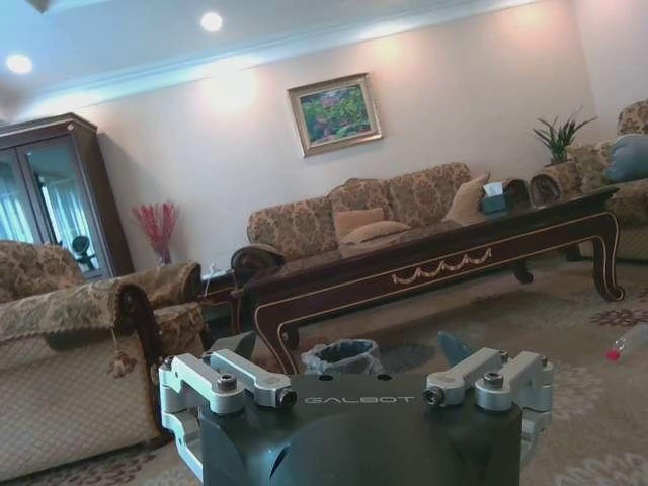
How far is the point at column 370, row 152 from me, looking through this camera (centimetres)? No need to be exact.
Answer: Roughly 386 cm.
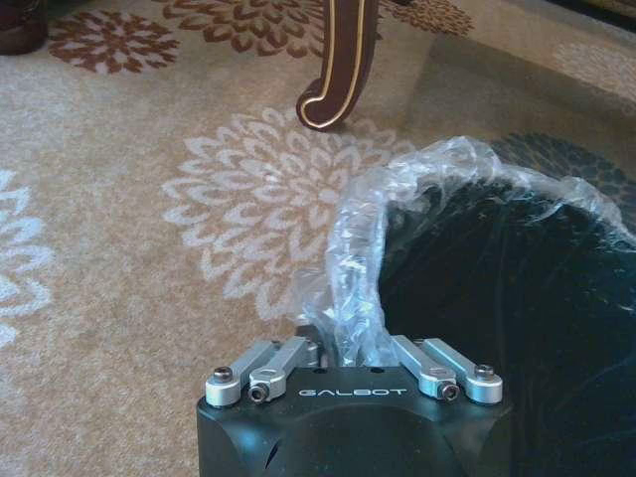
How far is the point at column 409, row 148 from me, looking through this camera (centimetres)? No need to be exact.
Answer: Roughly 70 cm.
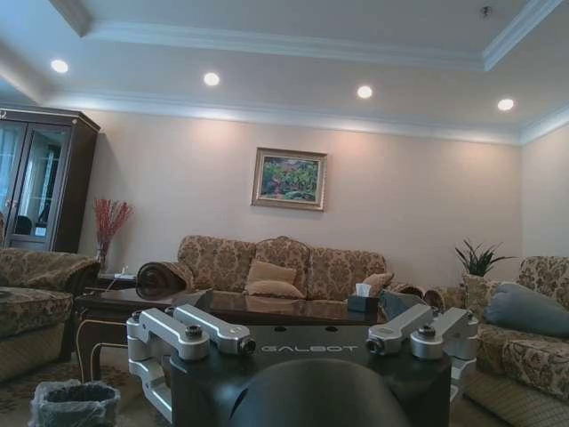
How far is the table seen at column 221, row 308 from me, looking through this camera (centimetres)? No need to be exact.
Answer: Roughly 156 cm.
